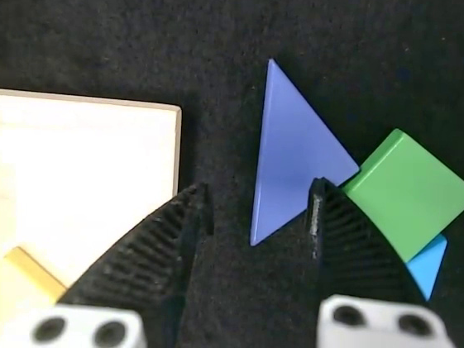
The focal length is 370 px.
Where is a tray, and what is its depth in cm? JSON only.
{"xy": [75, 175], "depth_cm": 13.8}
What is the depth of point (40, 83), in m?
0.131
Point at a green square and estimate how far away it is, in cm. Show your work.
Position in the image: (409, 191)
Opposite edges: (370, 156), (443, 229)
Span in the image = √((443 - 370)² + (229 - 156)²) = 103 px
Physical span ≈ 3.6 cm
Distance = focal length × physical span / span in the image = 370 × 3.6 / 103 = 12.9 cm
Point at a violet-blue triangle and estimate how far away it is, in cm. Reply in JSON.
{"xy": [294, 150], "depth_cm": 12.4}
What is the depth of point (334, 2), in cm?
12.0
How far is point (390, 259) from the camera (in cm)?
9.2
